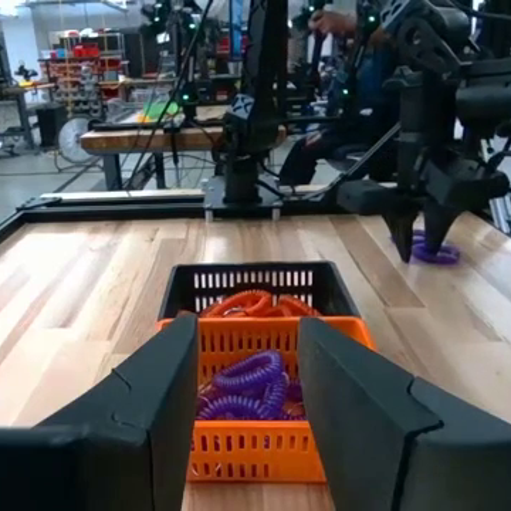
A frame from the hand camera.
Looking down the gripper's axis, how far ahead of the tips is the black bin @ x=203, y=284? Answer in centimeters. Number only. 33.1
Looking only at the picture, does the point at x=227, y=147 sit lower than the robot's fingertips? no
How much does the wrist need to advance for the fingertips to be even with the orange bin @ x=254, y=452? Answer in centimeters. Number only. 11.8
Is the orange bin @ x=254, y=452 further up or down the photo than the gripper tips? down
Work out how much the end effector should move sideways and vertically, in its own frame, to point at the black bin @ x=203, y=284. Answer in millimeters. left: 23 / down: 126
